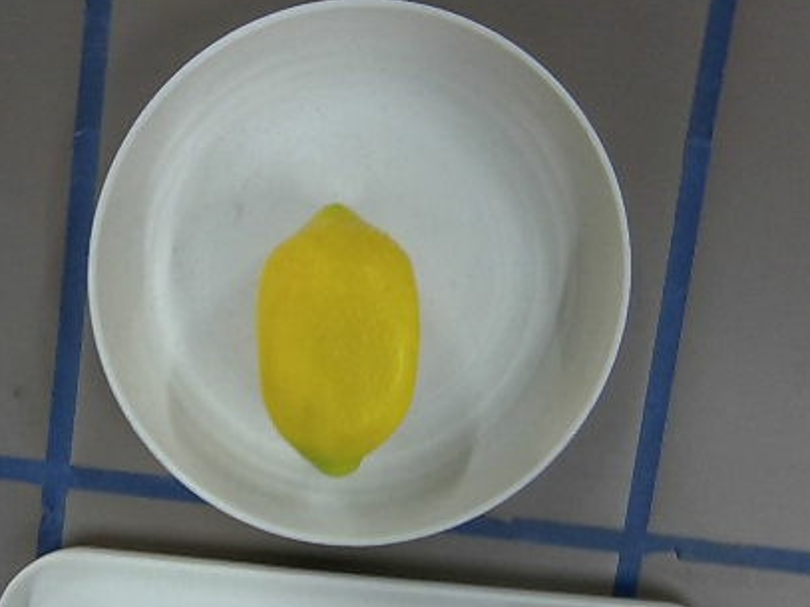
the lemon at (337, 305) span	9.8 centimeters.
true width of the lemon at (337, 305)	5.4 centimeters.
